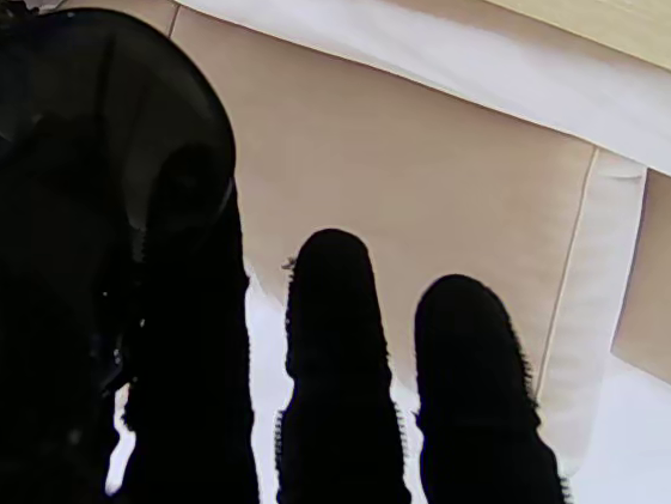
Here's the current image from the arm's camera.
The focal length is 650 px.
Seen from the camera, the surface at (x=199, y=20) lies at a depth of 61.3 centimeters.
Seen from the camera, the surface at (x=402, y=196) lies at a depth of 51.0 centimeters.
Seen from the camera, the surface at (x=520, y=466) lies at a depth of 11.0 centimeters.
